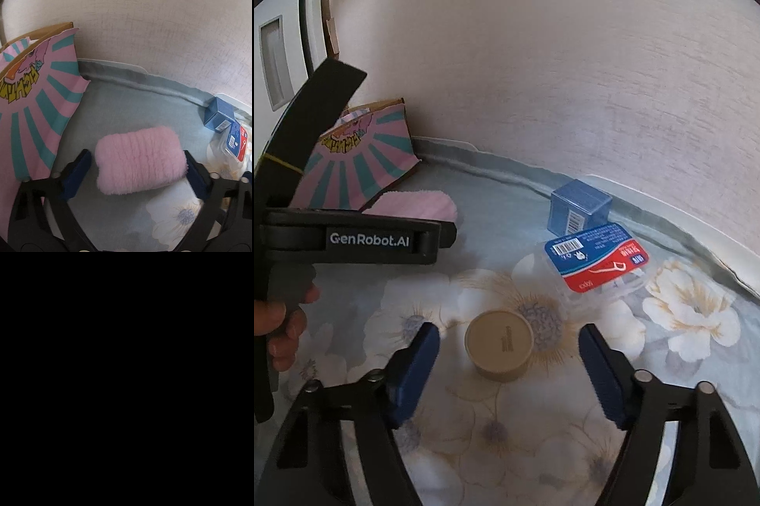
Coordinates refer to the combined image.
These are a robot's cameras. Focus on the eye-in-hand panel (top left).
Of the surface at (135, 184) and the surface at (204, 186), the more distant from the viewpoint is the surface at (135, 184).
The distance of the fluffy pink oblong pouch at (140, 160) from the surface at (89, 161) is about 53 millimeters.
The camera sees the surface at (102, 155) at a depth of 95 millimeters.
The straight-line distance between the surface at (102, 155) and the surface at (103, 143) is 10 millimeters.
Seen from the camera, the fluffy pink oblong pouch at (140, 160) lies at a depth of 92 millimeters.
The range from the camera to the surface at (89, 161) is 111 millimeters.
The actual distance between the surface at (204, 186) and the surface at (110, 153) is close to 76 millimeters.
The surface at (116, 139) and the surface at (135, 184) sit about 41 millimeters from each other.
